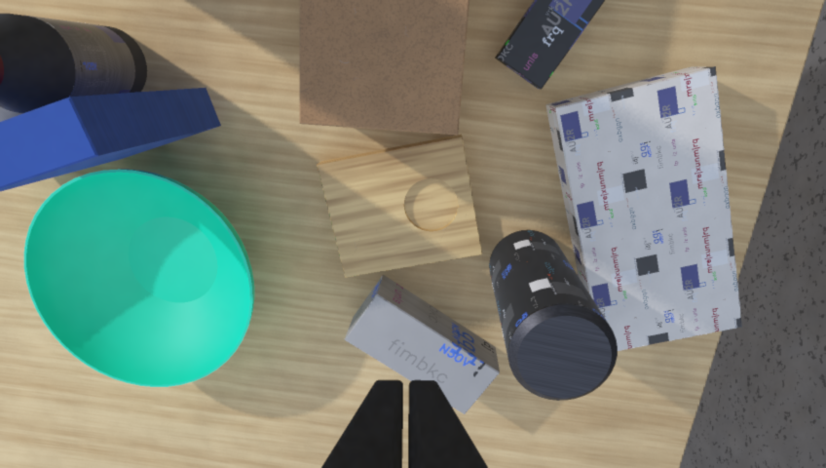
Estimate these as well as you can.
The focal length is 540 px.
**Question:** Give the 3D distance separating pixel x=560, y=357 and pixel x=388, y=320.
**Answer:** About 13.8 centimeters.

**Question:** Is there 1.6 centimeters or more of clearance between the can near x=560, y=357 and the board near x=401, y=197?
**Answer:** No.

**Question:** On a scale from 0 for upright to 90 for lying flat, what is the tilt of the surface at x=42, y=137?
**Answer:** About 90°.

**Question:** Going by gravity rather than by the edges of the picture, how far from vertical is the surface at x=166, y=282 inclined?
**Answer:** About 90°.

